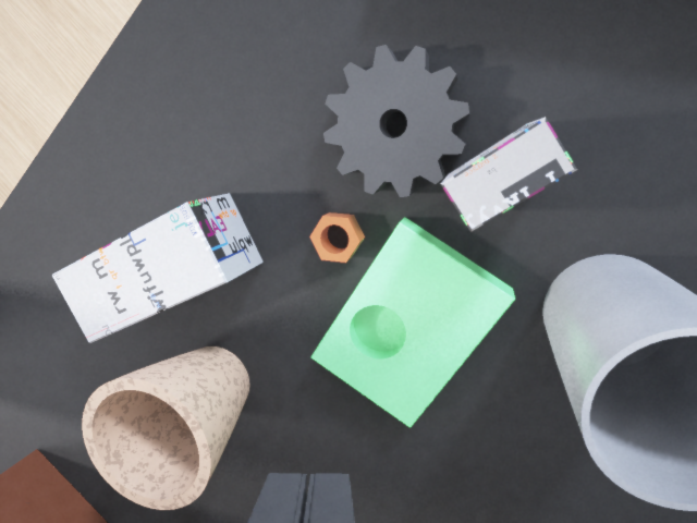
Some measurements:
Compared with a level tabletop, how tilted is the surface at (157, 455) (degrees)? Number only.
79
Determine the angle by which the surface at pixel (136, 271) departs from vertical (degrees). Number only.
90
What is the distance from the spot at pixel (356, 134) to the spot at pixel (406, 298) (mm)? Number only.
69
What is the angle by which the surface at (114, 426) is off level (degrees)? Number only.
80
